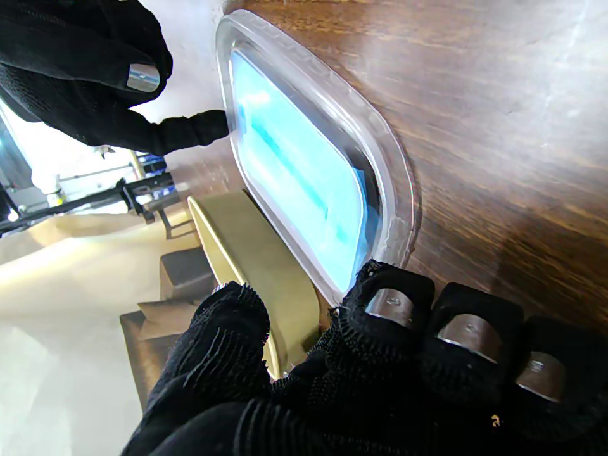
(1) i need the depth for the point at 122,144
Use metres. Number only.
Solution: 0.227
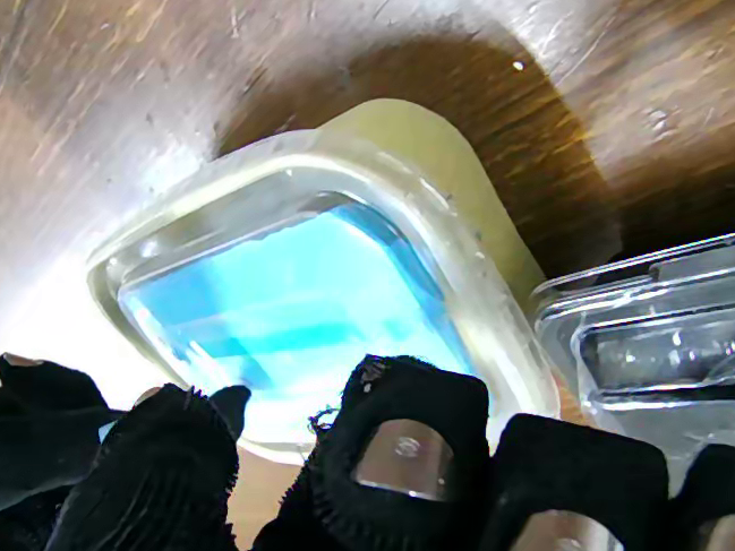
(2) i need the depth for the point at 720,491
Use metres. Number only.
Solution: 0.090
